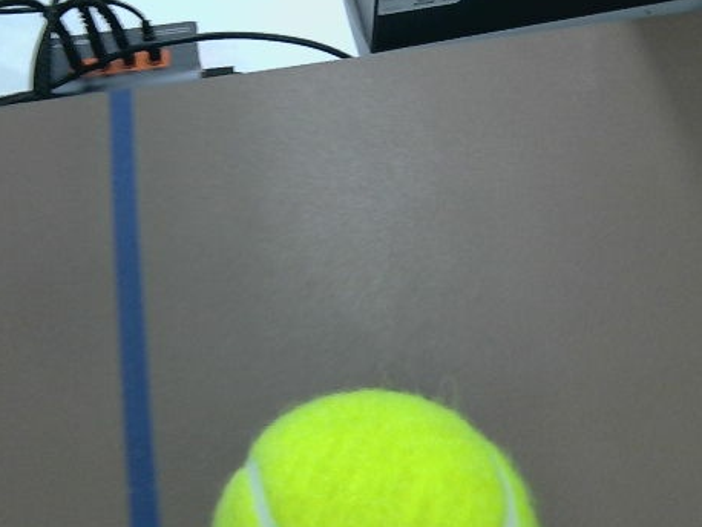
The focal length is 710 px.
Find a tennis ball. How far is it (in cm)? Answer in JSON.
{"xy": [399, 501], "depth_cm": 9.9}
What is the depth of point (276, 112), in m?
0.257
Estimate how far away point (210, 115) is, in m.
0.256
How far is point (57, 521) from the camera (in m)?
0.197
